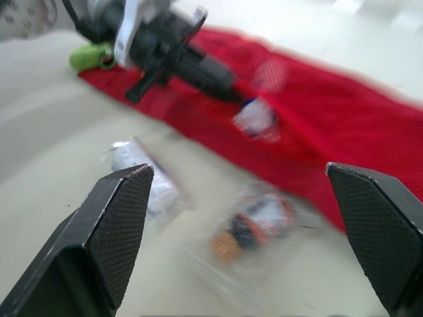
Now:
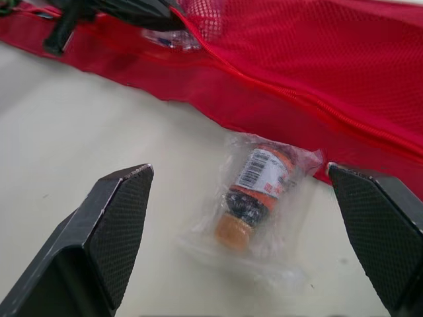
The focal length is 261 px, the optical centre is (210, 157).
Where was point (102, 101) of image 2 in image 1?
[143, 132]
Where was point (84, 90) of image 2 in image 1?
[129, 120]
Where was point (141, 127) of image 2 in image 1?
[172, 160]
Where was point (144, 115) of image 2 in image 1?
[176, 151]
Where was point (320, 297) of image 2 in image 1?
out of view
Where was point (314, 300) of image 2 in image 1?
out of view
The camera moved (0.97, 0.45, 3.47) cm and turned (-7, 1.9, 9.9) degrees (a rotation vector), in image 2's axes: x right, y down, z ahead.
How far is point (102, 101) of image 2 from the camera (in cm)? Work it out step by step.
Same point in image 1: (143, 132)
Lens distortion: small
With the camera's turn undone = (143, 132) rotated by (7, -1.9, -9.9) degrees = (126, 112)
Parallax in x = 126 − 102 = 24 px
Pixels from centre = 126 − 210 = -84 px
Depth = (focal length × move right − pixels from centre × move ahead) / parallax = (261 × 0.97 − (-84) × 3.47) / 24 = (253.17 − (-291.48)) / 24 = 544.65 / 24 = 22.7 cm
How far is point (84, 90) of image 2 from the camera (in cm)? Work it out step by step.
Same point in image 1: (129, 120)
Lens distortion: small
With the camera's turn undone = (129, 120) rotated by (7, -1.9, -9.9) degrees = (109, 102)
Parallax in x = 109 − 84 = 25 px
Pixels from centre = 109 − 210 = -101 px
Depth = (focal length × move right − pixels from centre × move ahead) / parallax = (261 × 0.97 − (-101) × 3.47) / 25 = (253.17 − (-350.47)) / 25 = 603.64 / 25 = 24.1 cm
